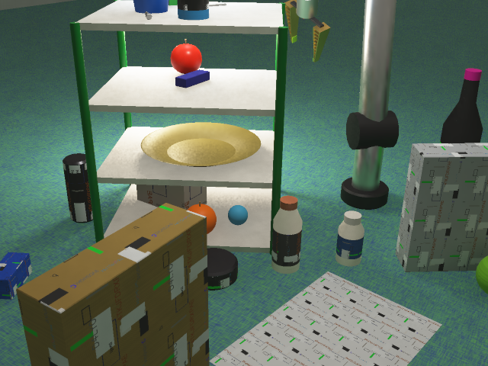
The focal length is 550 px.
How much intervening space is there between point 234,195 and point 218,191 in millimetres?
42

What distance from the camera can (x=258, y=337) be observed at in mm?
821

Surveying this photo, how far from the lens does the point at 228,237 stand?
1056 millimetres

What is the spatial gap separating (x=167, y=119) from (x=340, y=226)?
871 millimetres

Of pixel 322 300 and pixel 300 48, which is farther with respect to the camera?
pixel 300 48

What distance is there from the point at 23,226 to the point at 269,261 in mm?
502

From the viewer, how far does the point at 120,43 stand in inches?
44.57

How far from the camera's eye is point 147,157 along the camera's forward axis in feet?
3.487

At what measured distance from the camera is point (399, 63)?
7.868 feet

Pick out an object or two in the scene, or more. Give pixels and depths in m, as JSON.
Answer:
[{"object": "bottle", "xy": [287, 236], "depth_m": 0.937}]

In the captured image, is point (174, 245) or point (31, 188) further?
point (31, 188)

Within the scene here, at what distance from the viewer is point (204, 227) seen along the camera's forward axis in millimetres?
605

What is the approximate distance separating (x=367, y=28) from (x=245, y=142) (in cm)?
32.4

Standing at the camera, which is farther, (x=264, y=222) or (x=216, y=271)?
(x=264, y=222)

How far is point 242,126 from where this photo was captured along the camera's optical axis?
1648 millimetres

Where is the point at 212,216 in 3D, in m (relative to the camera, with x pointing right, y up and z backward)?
(-0.059, -0.064, -1.040)

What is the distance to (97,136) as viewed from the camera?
156.0 centimetres

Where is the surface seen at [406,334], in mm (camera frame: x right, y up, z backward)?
(244, -227, -831)
